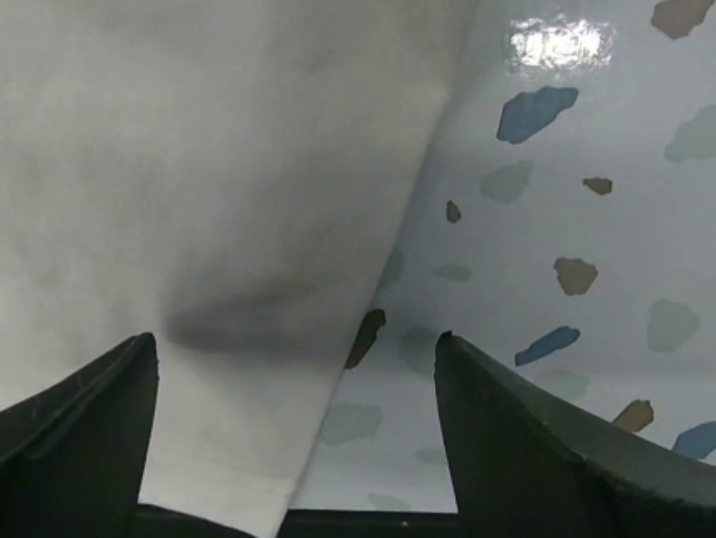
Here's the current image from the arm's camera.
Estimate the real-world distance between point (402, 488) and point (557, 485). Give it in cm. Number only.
11.2
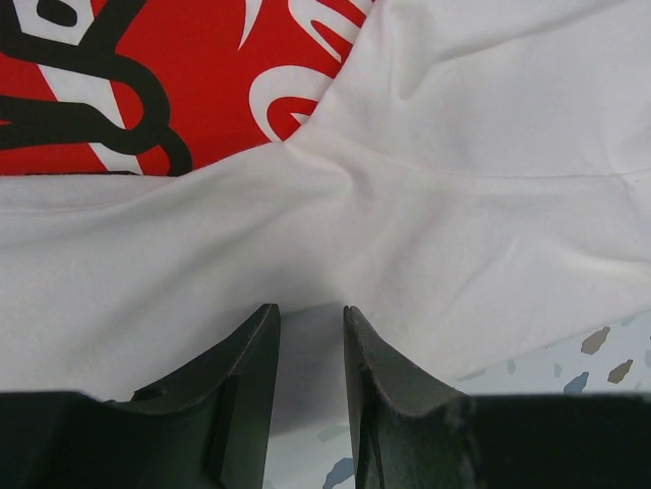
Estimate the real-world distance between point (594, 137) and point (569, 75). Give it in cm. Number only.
3.2
